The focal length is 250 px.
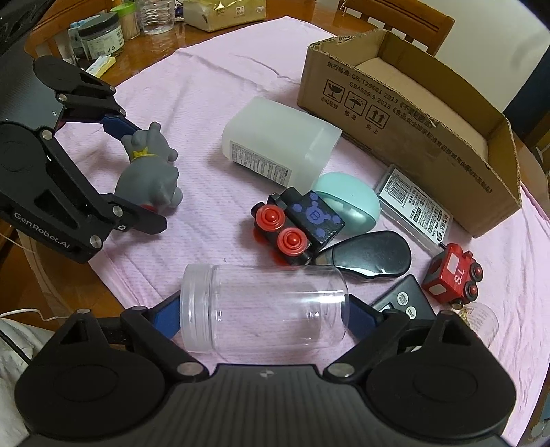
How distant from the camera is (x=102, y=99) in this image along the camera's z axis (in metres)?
0.139

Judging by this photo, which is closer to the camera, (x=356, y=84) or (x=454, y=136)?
(x=454, y=136)

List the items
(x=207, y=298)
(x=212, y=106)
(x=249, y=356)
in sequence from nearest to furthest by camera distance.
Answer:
1. (x=207, y=298)
2. (x=249, y=356)
3. (x=212, y=106)

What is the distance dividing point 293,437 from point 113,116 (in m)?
0.210

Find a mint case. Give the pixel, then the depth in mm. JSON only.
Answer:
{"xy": [347, 199], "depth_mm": 186}

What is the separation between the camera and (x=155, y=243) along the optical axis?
178mm

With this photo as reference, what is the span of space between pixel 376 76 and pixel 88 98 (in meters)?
0.351

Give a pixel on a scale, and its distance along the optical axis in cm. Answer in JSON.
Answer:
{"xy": [406, 303], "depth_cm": 17.0}

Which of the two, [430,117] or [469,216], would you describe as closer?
[430,117]

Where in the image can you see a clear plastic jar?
(265, 309)

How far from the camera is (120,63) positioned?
28.0 centimetres

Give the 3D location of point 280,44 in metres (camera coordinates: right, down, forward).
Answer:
(0.023, -0.302, 0.318)

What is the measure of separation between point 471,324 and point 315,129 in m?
0.200

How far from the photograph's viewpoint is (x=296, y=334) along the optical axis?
112 mm

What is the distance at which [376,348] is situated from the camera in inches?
2.56

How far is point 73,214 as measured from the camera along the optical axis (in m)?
0.093

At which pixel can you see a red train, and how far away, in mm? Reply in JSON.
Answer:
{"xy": [454, 275], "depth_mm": 164}

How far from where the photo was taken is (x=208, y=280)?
0.117m

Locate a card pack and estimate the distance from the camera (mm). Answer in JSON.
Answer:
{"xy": [416, 203], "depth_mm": 207}

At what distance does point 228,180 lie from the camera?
20.7 cm

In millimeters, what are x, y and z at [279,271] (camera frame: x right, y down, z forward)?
(7, 17, 126)

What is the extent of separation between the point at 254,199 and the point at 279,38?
1.060 feet
